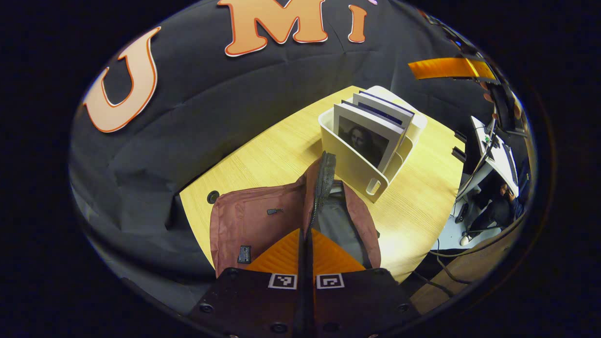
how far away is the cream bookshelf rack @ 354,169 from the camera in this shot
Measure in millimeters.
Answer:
about 385mm
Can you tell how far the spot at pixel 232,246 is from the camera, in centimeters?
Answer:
about 28.7cm
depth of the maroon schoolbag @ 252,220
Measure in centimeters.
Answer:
about 33.0cm
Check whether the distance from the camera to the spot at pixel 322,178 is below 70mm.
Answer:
no
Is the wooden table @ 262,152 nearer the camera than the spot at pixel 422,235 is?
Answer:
no
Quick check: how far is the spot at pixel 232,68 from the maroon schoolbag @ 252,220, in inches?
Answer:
about 18.2in
